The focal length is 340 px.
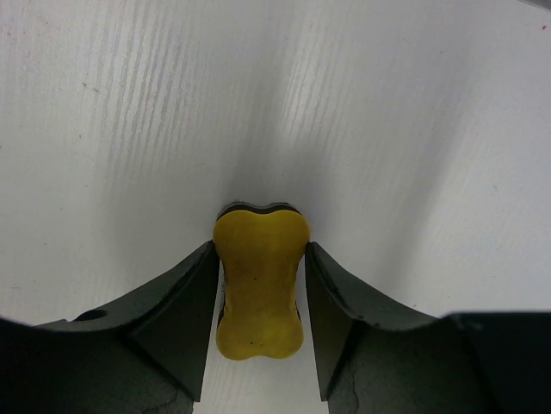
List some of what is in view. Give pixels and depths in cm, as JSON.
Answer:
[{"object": "yellow eraser", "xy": [259, 289], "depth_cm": 14.4}]

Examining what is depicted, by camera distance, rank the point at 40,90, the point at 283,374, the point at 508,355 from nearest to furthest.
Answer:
the point at 508,355
the point at 40,90
the point at 283,374

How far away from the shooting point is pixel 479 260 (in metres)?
0.171

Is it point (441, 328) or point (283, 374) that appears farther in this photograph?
point (283, 374)

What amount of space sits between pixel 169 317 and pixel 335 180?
0.324 ft

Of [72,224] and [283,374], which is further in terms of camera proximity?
[283,374]

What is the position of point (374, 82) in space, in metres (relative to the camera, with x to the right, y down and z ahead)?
(0.043, -0.054, 0.142)

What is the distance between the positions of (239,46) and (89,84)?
0.063 m

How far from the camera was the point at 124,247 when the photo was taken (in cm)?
15.6

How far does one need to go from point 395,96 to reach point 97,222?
143 mm

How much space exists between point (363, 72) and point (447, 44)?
0.120 ft

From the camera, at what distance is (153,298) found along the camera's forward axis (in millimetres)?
86

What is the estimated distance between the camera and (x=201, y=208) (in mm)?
154

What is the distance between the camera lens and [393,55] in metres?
0.140

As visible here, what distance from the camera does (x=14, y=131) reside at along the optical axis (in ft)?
0.452

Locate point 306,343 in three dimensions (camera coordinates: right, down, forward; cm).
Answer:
(1.8, 7.0, 17.8)

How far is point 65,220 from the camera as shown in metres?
0.150

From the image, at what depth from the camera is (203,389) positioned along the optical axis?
0.183 meters
